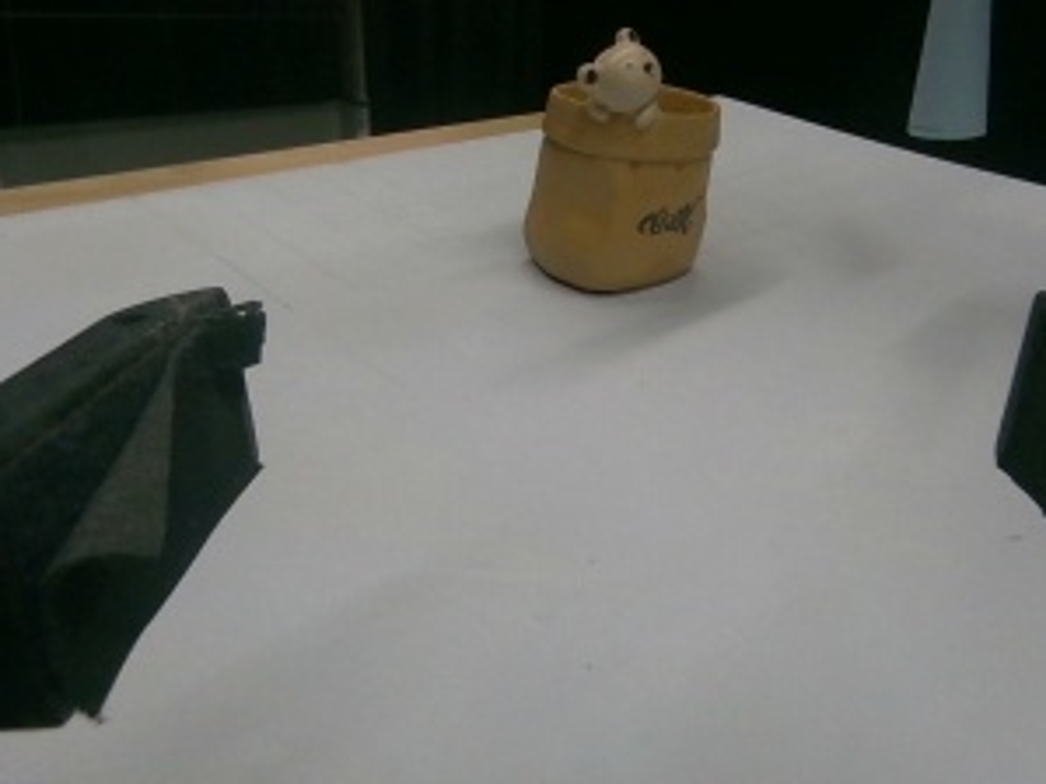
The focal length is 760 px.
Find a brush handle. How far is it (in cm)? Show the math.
Position in the image: (953, 40)
Endpoints: (923, 38), (986, 45)
Size in pixels = √((986 - 923)² + (45 - 38)²) = 63 px
True size ≈ 2.4 cm
Distance from the camera = focal length × true size / size in pixels = 760 × 2.4 / 63 = 29.0 cm
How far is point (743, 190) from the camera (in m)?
0.494
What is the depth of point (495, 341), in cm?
29.6
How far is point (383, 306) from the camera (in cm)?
31.2
